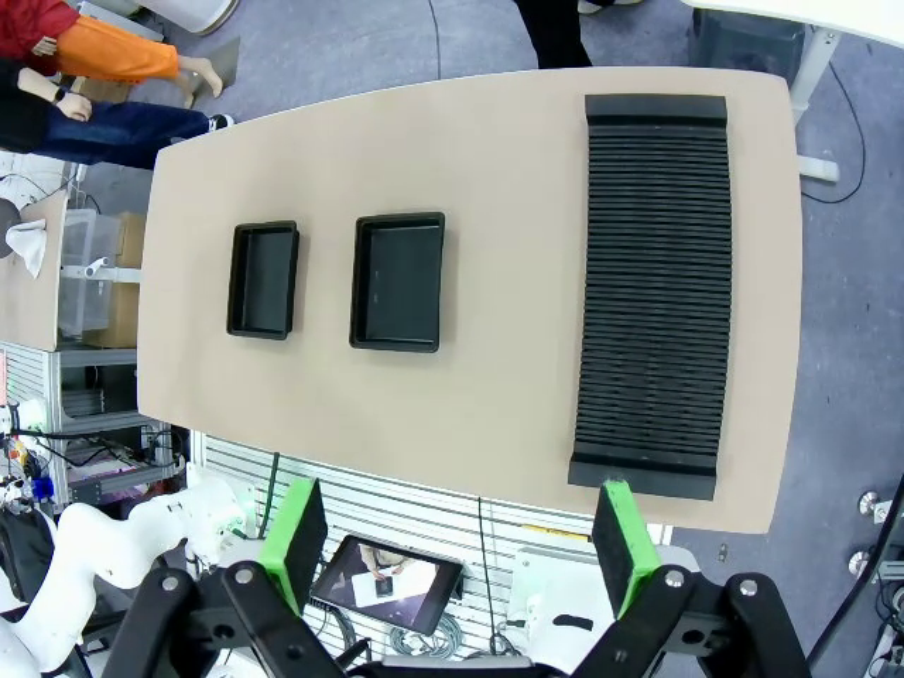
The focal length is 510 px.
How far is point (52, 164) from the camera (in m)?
2.52
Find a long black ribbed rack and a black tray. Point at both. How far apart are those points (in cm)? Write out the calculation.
Long black ribbed rack: at (657, 297), depth: about 56.3 cm
Black tray: at (397, 246), depth: about 71.6 cm
Gap in the image plane: about 33.3 cm
Depth gap = 71.6 - 56.3 = 15.3 cm
Total distance = sqrt(gap in the image plane^2 + depth gap^2) = sqrt(33.3^2 + 15.3^2) = 36.6 cm
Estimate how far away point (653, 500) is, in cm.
58.5
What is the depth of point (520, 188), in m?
0.64
